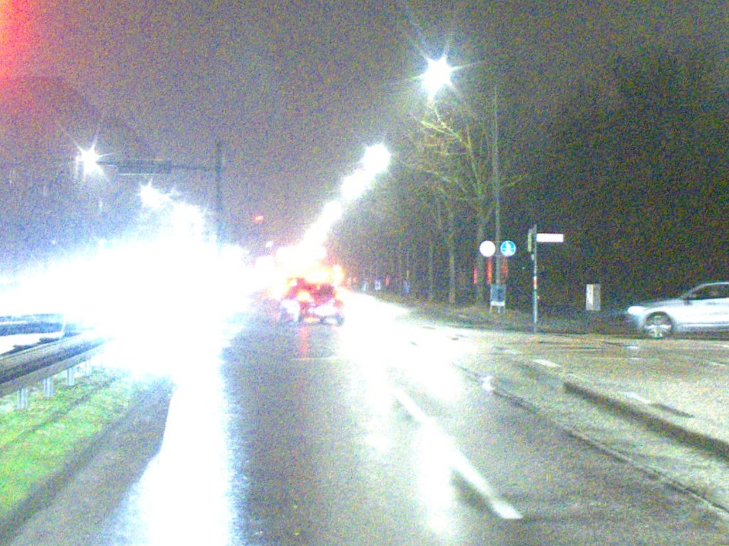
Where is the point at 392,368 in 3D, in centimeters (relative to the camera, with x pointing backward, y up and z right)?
(-2113, -156, 48)

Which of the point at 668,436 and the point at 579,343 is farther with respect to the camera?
the point at 579,343

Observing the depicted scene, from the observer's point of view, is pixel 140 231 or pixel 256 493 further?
pixel 140 231

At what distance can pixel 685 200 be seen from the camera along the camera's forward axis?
6492cm

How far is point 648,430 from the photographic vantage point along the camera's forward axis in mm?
13187

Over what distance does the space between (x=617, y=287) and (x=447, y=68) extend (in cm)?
1559

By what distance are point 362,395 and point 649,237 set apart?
5065cm

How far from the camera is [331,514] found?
27.4 ft

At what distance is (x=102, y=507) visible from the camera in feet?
27.7

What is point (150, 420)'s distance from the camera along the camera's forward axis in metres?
13.6

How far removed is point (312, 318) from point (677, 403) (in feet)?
88.1

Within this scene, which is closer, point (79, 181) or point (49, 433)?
point (49, 433)

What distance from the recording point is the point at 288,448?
37.6 ft

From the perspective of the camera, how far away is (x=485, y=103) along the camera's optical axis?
179ft

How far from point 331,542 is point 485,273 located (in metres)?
46.1

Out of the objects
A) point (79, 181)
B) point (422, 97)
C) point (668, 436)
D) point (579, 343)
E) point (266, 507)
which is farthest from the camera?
point (422, 97)

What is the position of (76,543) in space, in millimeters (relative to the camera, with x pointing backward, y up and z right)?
(-7287, -1537, -1715)

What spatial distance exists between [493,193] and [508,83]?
4.90m

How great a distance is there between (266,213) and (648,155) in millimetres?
34899

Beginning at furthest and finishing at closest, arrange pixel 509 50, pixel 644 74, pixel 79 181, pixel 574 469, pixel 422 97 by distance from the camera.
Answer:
pixel 644 74, pixel 422 97, pixel 509 50, pixel 79 181, pixel 574 469

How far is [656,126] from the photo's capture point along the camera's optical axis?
7051cm

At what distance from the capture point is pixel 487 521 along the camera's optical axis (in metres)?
8.17

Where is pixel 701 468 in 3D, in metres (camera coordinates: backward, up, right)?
(-10.66, -1.60, 2.90)
